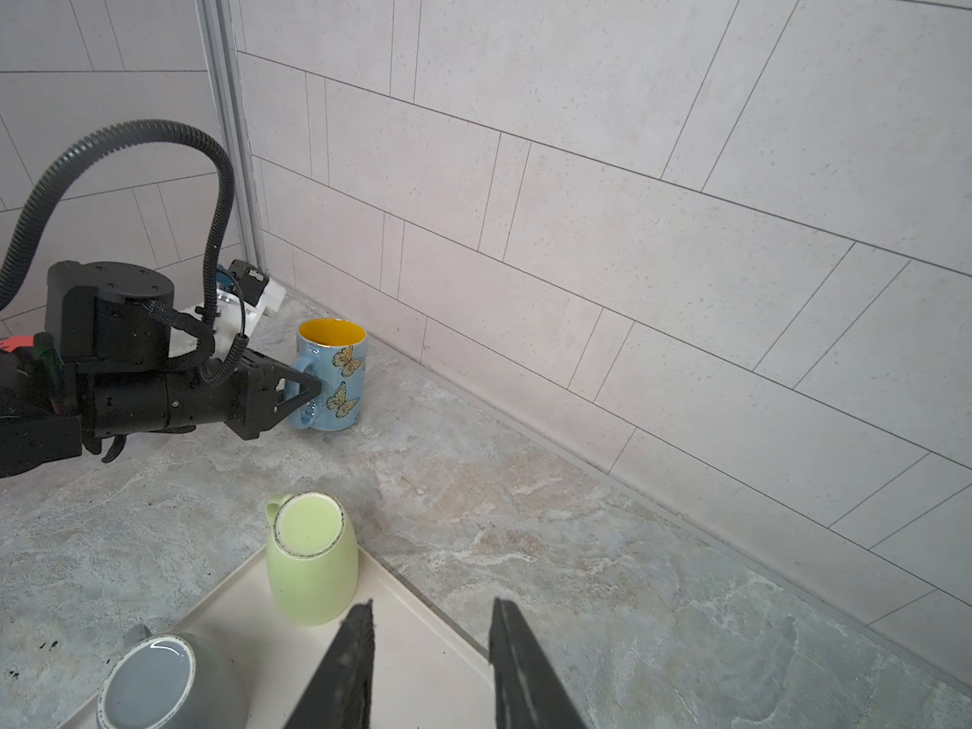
**Question:** If the photo were rotated 90 degrees clockwise, which would be further left: the handle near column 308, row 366 or the grey ceramic mug near column 170, row 687?
**Answer:** the grey ceramic mug

**Question:** To keep the handle in view, which half of the photo should you cover, the right or left?
**Answer:** right

**Question:** If the left half of the photo were blacked out, could you still see the light green mug near column 312, row 550?
**Answer:** no

**Question:** To centre the handle by extending the frame, which side should I extend, right or left?
**Answer:** left

**Question:** To get the light green mug near column 312, row 550 sharp after focusing on the handle, would the focus have to move farther out?
**Answer:** no

**Question:** If the camera pans left, does the light green mug near column 312, row 550 leave the frame earlier or later than whatever is at the centre right now?
**Answer:** later

